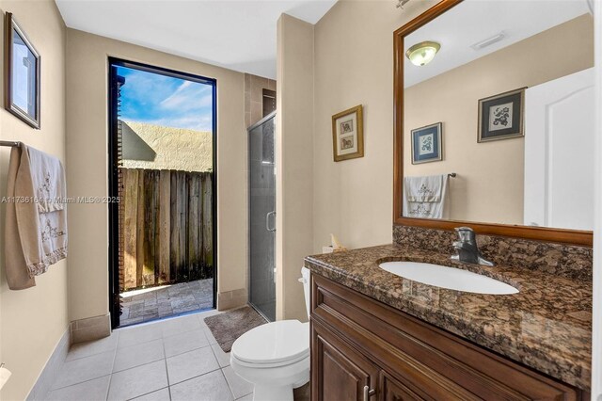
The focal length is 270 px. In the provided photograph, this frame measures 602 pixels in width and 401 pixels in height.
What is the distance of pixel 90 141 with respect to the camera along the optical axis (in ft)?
7.42

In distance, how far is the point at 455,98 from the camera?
114cm

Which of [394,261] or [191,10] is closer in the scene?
[394,261]

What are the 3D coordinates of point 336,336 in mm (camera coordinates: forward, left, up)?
(931, -123, -476)

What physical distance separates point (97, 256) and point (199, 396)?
150cm

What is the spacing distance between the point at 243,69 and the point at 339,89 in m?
1.46

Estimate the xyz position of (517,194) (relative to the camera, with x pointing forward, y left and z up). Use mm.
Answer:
(945, -770, 22)

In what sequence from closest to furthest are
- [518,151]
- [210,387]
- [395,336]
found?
[395,336] < [518,151] < [210,387]

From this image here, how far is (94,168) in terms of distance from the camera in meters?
2.28

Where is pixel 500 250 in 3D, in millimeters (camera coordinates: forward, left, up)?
(976, -733, -185)

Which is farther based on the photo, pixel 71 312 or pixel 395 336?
pixel 71 312

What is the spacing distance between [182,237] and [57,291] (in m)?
1.66

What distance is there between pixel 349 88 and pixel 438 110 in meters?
0.71

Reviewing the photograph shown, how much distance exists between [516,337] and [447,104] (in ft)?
3.29

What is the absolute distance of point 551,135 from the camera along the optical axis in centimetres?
86

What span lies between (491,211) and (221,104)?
8.54ft

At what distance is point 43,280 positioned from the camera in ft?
5.36

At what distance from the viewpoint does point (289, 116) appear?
6.59ft

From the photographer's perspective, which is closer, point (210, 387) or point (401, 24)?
point (401, 24)

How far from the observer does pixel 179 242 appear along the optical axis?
3.52m

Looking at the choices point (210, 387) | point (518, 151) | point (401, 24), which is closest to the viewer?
point (518, 151)

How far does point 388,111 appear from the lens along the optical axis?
58.2 inches

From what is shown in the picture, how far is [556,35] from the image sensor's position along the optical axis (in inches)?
34.2
